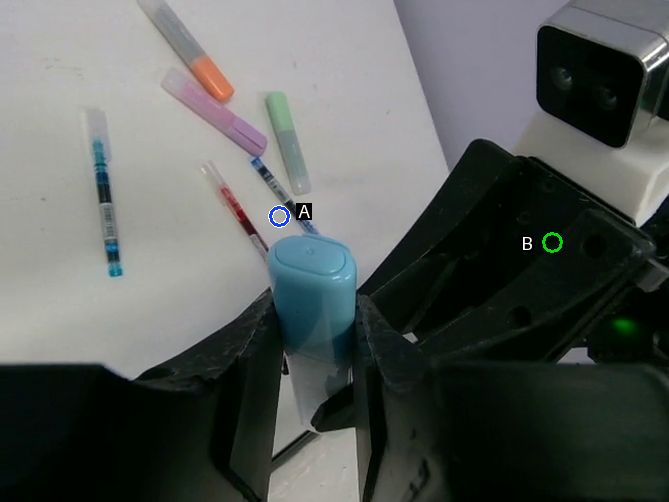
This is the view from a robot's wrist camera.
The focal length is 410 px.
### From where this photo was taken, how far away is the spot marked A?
0.451 meters

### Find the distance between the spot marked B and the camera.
0.155 meters

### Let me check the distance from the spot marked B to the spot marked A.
0.330 meters

